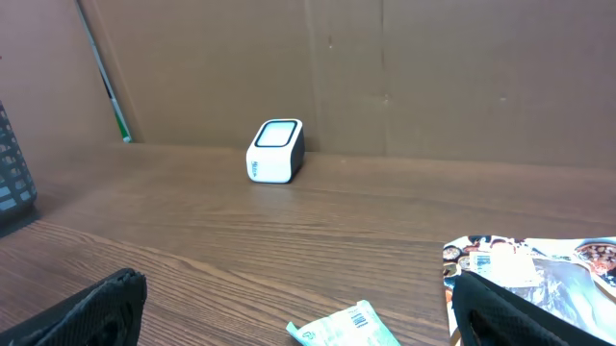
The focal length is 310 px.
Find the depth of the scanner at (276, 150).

~22.2 inches.

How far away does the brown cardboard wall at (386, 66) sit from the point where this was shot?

~22.1 inches.

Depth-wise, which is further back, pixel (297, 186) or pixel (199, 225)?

Pixel (297, 186).

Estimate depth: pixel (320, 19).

~22.6 inches.

